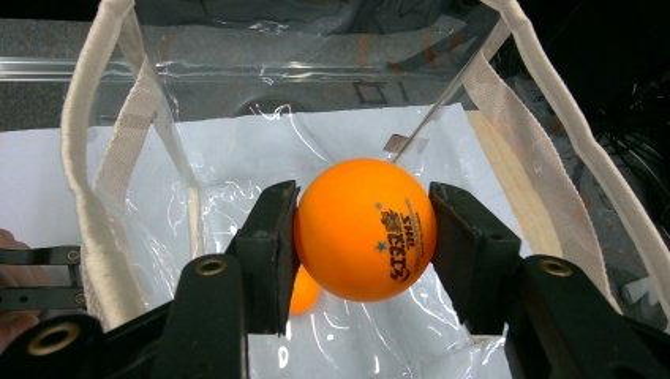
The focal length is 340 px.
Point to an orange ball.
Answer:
(364, 232)

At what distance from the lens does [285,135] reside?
0.361m

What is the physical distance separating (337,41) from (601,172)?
0.192 meters

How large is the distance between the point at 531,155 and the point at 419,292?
0.171 m

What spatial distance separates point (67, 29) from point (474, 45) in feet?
4.629

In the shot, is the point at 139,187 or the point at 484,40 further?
the point at 139,187

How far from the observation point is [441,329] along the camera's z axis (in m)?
0.318

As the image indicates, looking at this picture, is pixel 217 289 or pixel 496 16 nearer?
pixel 217 289

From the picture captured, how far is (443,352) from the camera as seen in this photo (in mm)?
309

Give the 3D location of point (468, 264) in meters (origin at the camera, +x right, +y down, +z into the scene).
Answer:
(0.029, 0.017, 0.075)

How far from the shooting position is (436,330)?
31.7cm

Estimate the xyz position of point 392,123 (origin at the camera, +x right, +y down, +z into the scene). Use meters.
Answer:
(0.070, -0.078, 0.413)

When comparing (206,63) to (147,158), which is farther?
(147,158)

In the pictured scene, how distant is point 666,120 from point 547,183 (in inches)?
71.31

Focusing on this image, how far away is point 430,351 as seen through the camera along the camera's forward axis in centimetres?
30.7

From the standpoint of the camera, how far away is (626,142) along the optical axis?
4.776 ft

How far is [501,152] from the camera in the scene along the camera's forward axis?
0.443 m

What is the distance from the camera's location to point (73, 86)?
4.55 inches
